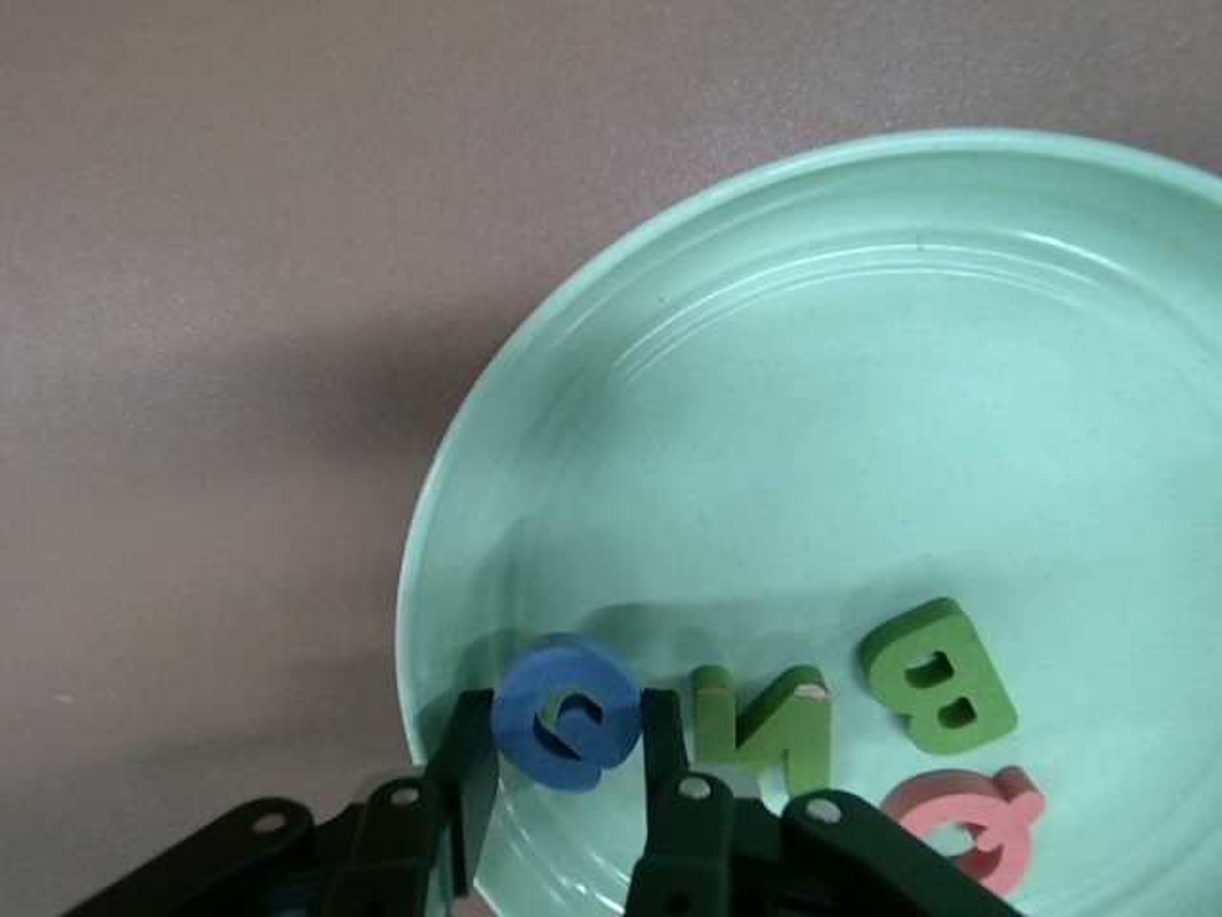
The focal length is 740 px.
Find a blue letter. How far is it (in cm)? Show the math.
Location: (568, 715)
Edges: (514, 766), (620, 659)
Span in the image = √((620 − 514)² + (766 − 659)²) = 151 px
Real span ≈ 3.0 cm
Distance from the camera = focal length × real span ÷ span in the image = 740 × 3.0 ÷ 151 = 14.7 cm
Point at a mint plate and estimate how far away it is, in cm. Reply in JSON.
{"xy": [802, 381], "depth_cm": 14.8}
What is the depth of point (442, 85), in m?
0.14
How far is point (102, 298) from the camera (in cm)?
15.9
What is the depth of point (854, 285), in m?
0.14
